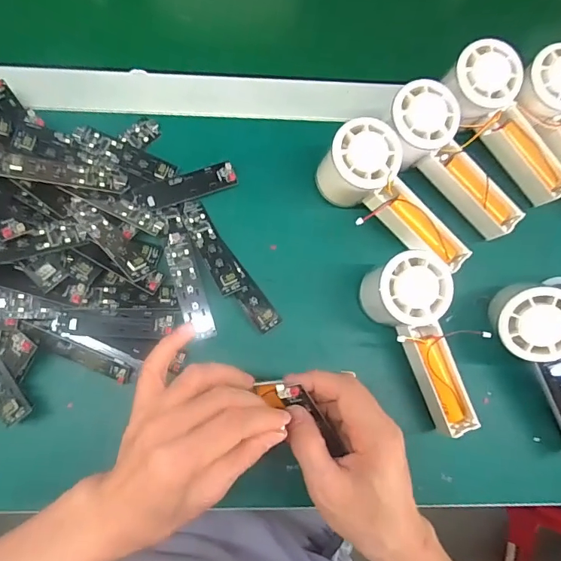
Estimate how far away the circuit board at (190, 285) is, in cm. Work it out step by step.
Edges: (171, 232), (204, 339)
Physical size ~ 9.5 cm
Apparent size = sqrt((204 - 171)**2 + (339 - 232)**2) = 112 px
Focal length ~ 430 px
Distance from the camera = focal length * physical size / apparent size = 430 * 9.5 / 112 = 36.5 cm
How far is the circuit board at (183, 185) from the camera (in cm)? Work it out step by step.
Edges: (134, 202), (236, 173)
Physical size ~ 9.5 cm
Apparent size = sqrt((236 - 134)**2 + (202 - 173)**2) = 106 px
Distance from the camera = focal length * physical size / apparent size = 430 * 9.5 / 106 = 38.5 cm
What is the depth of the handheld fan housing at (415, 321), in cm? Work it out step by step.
Edges: (376, 267), (478, 428)
Physical size ~ 15.9 cm
Apparent size = sqrt((478 - 376)**2 + (428 - 267)**2) = 191 px
Distance from the camera = focal length * physical size / apparent size = 430 * 15.9 / 191 = 35.8 cm
